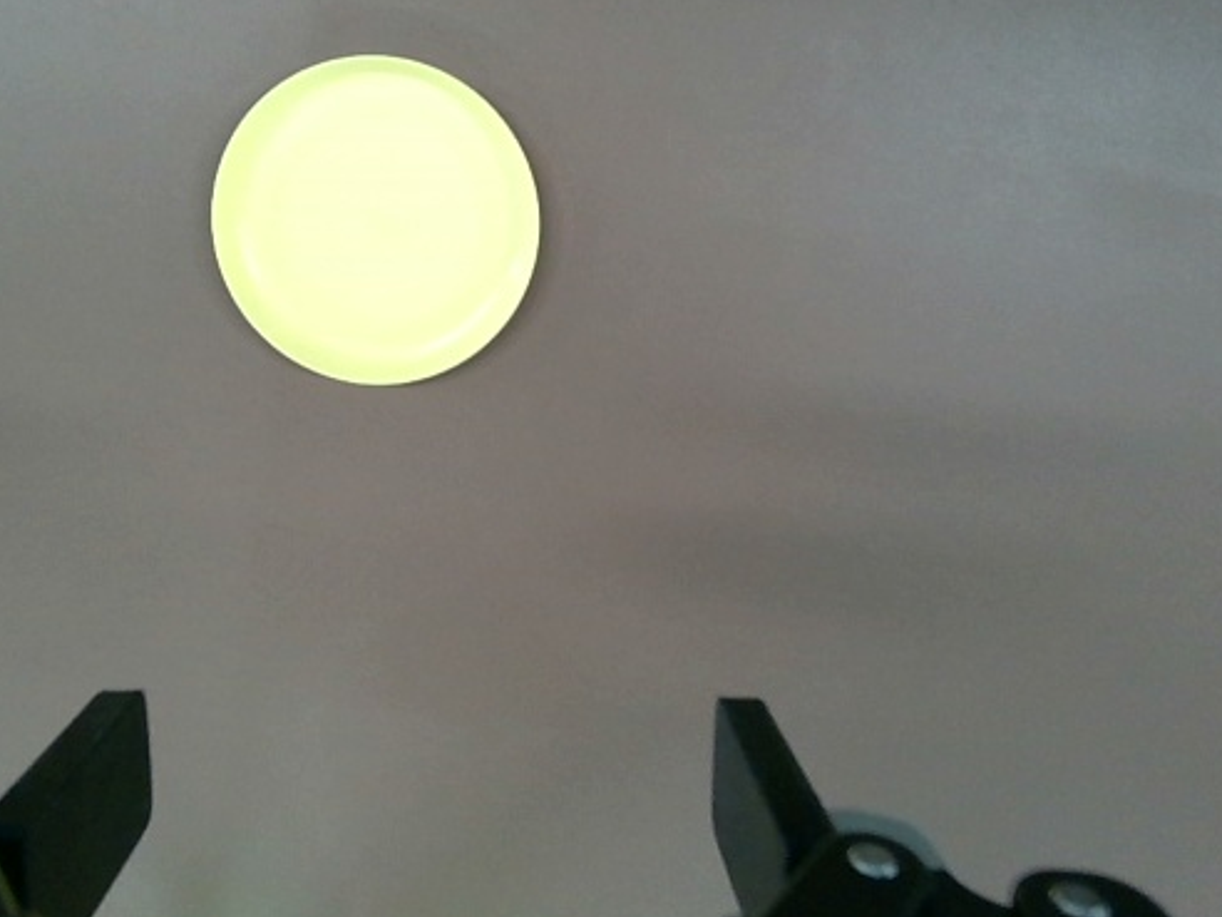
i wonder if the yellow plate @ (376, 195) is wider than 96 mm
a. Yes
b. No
a
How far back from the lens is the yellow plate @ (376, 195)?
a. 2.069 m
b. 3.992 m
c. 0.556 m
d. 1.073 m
c
